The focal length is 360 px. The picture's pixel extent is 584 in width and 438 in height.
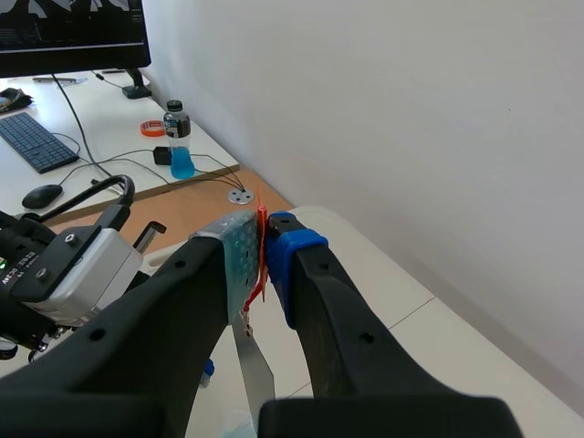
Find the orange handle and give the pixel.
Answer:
[260, 290]

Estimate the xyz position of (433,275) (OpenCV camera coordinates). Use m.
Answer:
(0.263, 0.112, 0.685)

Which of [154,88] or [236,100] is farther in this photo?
[154,88]

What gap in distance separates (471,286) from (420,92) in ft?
1.139

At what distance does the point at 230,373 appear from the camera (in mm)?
404

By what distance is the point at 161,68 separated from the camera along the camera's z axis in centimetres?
150.0

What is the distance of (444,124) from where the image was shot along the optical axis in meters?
0.569

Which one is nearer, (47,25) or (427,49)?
(427,49)

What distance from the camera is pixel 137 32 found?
1.208 meters

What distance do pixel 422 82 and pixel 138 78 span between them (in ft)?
4.262

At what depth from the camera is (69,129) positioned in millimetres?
1210

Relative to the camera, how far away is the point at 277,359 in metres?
0.423

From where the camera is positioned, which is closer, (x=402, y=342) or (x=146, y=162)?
(x=402, y=342)

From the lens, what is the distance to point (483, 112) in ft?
1.689

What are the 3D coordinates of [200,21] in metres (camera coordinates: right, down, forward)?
(-0.300, -0.606, 1.096)

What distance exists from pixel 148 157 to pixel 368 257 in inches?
33.10

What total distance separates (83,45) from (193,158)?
52.4 centimetres

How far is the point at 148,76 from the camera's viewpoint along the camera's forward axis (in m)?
1.646
